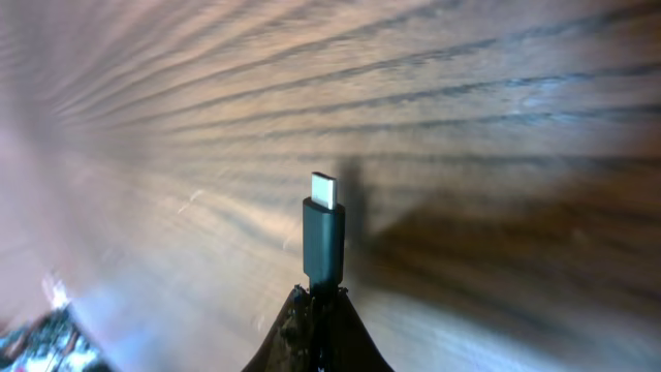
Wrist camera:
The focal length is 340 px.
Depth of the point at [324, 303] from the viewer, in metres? That's 0.083 m.
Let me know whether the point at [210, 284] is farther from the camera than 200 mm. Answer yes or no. no
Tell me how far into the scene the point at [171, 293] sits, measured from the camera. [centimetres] Approximately 21.4 cm.
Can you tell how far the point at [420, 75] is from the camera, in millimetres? The camera is 68 mm from the point at [420, 75].
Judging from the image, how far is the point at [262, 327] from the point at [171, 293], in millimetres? The distance is about 94 mm.
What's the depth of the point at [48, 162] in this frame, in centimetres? Somewhere near 29.4 cm.
